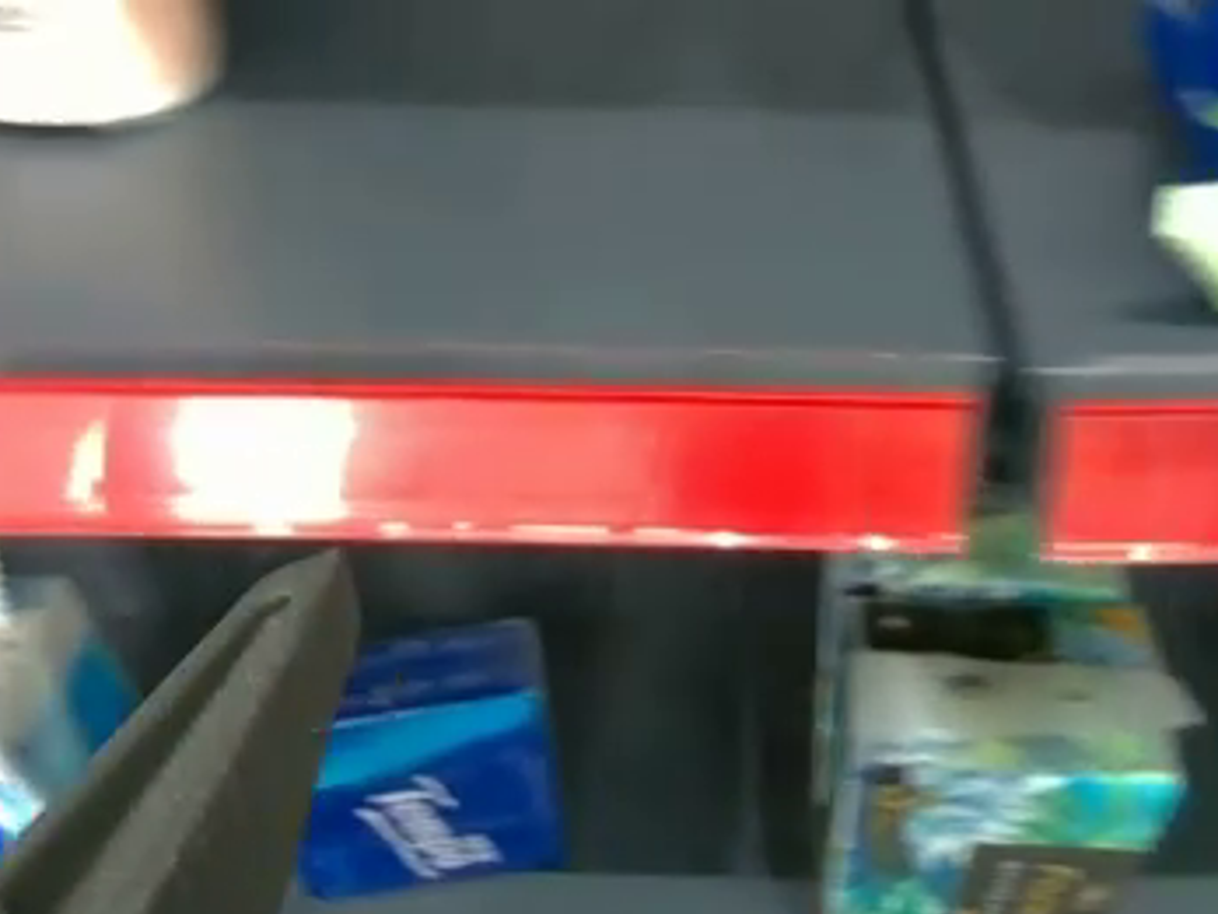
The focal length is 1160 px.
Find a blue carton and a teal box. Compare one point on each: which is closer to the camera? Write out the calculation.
Blue carton: pixel (425, 754), depth: about 57.1 cm
Teal box: pixel (1002, 789), depth: about 48.2 cm
Depths: 48.2 < 57.1
Answer: teal box
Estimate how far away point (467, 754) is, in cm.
57.8
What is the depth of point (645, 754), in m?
0.71
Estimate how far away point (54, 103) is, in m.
0.36
